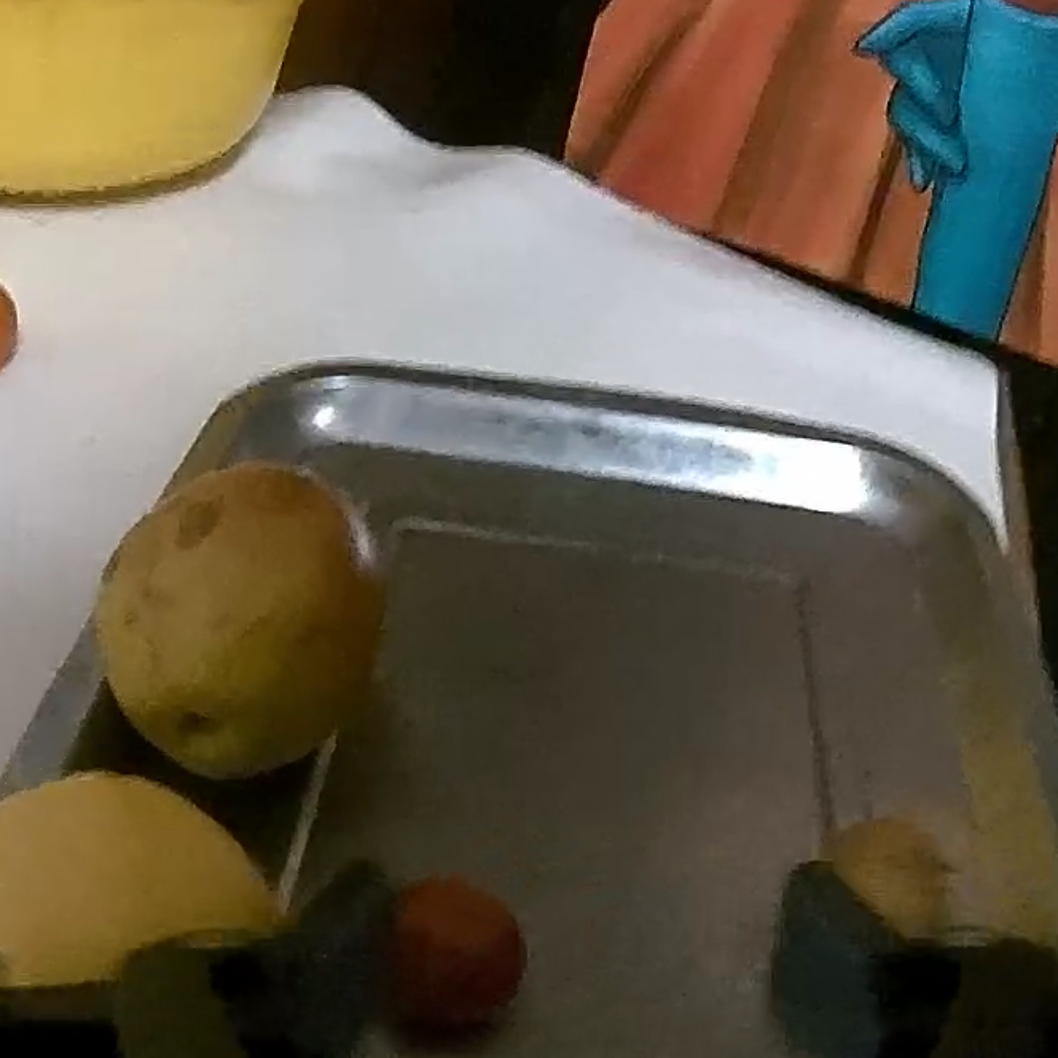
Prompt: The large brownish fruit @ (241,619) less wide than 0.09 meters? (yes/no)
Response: Yes

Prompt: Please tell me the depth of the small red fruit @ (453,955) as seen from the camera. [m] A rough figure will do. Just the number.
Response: 0.18

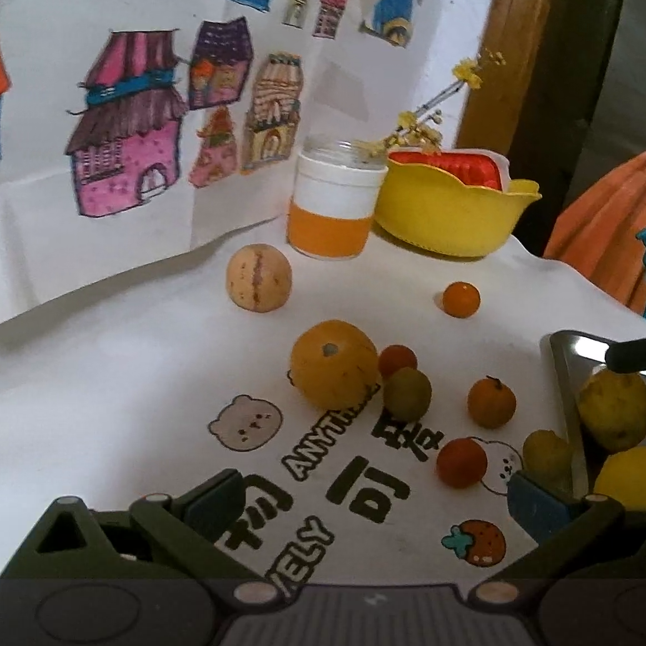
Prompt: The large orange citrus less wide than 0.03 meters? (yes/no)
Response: No

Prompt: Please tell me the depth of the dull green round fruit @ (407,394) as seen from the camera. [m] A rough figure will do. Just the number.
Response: 0.22

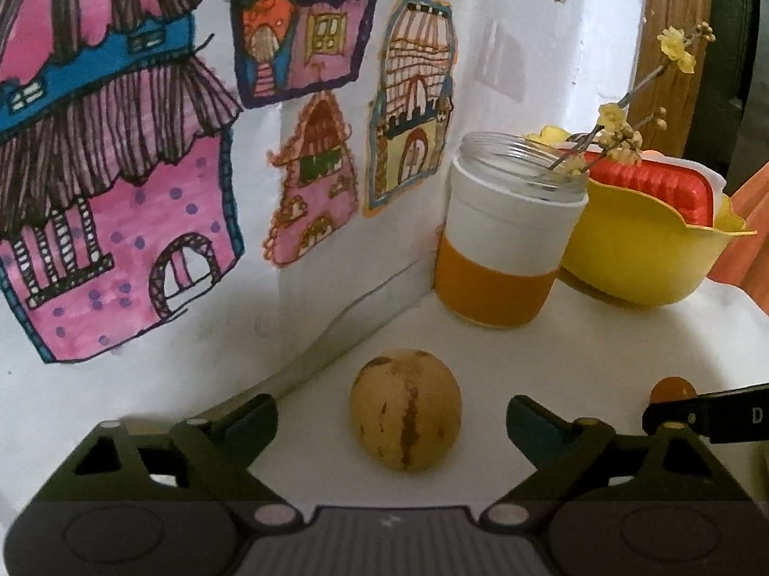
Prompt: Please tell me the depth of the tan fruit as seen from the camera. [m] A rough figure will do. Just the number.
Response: 0.15

